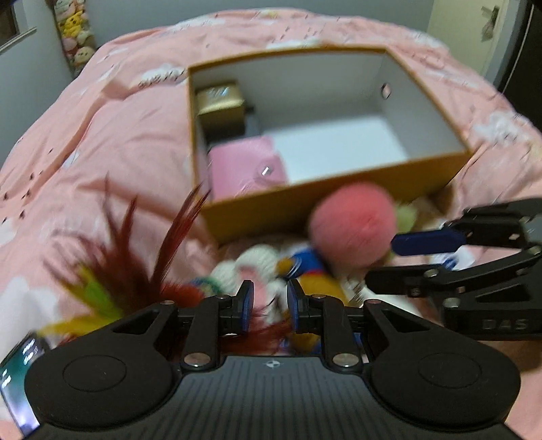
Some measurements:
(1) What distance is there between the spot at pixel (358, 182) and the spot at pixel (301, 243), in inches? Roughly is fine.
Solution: about 3 inches
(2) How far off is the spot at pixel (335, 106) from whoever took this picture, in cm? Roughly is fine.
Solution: about 38 centimetres
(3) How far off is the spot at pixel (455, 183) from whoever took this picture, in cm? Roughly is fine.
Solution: about 26 centimetres
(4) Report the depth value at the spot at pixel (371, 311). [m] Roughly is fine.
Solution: about 0.08 metres
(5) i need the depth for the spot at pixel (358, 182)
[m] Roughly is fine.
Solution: about 0.21 metres
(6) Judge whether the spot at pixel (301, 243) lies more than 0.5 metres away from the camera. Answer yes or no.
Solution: no
